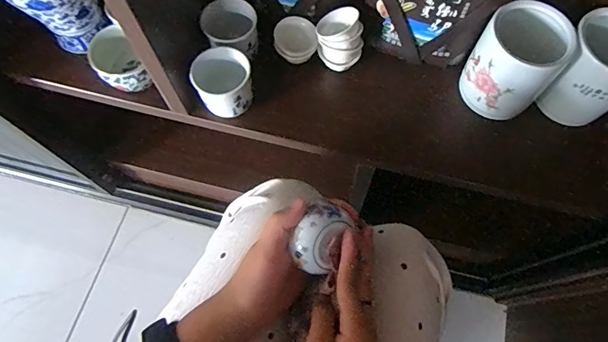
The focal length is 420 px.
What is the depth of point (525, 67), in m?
0.469
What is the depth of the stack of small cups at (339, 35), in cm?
53.7
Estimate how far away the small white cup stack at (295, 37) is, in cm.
54.3
